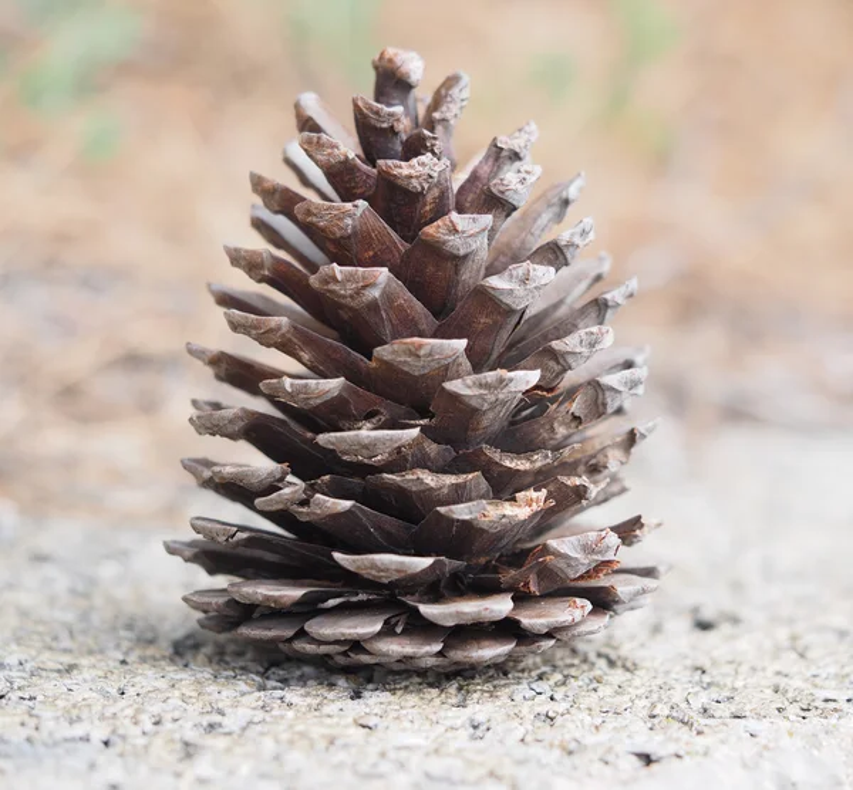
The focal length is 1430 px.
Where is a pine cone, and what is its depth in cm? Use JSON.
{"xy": [418, 402], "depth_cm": 21.2}
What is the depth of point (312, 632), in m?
0.208
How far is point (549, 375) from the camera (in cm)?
21.4
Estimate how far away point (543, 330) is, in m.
0.222
